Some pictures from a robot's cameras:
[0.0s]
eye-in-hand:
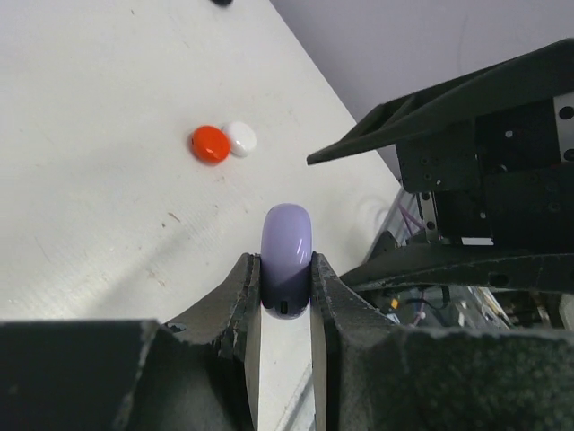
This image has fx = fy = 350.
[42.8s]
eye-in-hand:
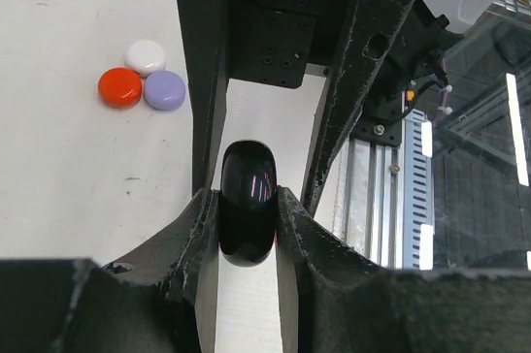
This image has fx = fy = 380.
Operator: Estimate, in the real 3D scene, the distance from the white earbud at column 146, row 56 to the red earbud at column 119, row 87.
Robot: 0.053 metres
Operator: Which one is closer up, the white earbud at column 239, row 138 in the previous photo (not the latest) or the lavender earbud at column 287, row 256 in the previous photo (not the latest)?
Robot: The lavender earbud
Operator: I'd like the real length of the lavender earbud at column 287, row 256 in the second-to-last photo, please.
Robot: 0.046 metres
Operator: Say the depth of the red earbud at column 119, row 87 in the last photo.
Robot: 0.432 metres
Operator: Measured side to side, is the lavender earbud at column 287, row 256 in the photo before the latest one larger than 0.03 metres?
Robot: No
